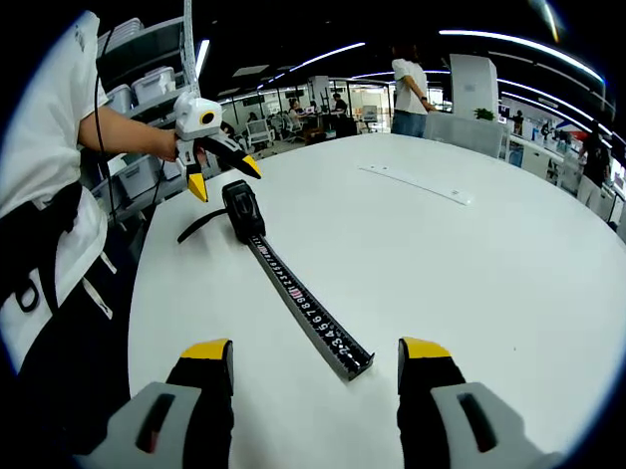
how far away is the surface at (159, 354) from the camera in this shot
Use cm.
I'd say 15.9 centimetres.

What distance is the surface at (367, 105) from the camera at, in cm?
Somewhere near 518.6 centimetres.

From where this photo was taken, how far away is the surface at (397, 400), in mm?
Looks like 111 millimetres.

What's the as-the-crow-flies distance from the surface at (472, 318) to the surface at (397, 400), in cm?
Around 11.0 centimetres.

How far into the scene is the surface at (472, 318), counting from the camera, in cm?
Roughly 15.0 centimetres from the viewpoint.

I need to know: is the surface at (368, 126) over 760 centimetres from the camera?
no

